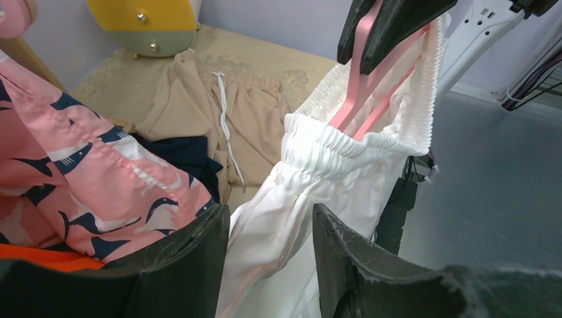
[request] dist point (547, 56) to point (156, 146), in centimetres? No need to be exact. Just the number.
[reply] 81
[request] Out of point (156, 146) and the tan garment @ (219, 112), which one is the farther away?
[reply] tan garment @ (219, 112)
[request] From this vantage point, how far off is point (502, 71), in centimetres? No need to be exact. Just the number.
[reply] 68
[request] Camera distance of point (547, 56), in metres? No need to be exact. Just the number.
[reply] 0.58
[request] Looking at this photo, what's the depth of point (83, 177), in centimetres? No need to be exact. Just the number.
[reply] 29
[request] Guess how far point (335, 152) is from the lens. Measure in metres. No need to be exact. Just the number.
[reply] 0.15
